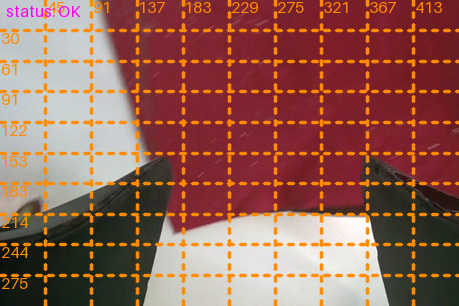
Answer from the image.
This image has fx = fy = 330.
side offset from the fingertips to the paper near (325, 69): right by 48 mm
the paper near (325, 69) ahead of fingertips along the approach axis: 123 mm
